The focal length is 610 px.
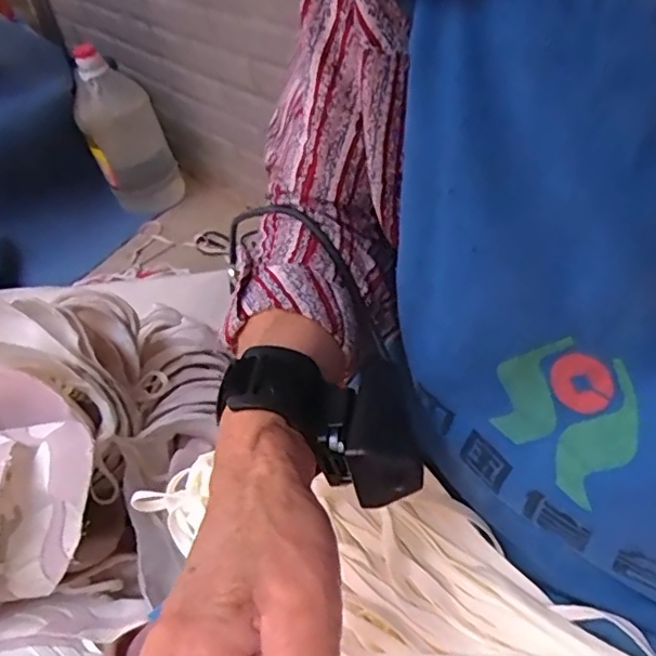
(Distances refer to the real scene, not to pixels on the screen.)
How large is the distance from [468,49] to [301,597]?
0.187 meters

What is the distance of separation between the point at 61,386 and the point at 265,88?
67.1cm

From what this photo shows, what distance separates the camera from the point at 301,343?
0.289 m

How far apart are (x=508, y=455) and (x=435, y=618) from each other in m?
0.091

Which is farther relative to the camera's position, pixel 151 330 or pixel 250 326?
pixel 151 330

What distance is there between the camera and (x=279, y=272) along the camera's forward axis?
1.023 ft

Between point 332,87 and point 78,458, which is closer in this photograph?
point 332,87

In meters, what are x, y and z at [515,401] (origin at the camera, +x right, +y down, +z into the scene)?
(0.082, 0.032, 0.263)

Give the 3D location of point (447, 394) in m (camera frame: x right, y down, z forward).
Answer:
(0.059, 0.033, 0.298)

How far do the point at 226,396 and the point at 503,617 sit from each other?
0.165m

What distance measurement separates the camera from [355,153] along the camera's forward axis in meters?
0.292

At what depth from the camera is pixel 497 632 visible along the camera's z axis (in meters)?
0.276

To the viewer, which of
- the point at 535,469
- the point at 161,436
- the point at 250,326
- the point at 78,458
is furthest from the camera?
the point at 161,436

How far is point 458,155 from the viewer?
227mm

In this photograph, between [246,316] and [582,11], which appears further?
[246,316]

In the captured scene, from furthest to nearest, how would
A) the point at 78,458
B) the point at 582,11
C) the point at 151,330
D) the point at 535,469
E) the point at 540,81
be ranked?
the point at 151,330
the point at 78,458
the point at 535,469
the point at 540,81
the point at 582,11

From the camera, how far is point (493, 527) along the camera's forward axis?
302 mm

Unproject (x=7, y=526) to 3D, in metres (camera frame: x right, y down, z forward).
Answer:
(-0.293, 0.182, 0.563)

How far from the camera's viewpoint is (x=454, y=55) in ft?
0.702

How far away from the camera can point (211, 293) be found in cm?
105.4

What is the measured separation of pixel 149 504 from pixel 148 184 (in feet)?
3.837

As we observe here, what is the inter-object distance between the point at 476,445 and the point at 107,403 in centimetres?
48.4

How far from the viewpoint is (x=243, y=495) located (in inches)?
8.58
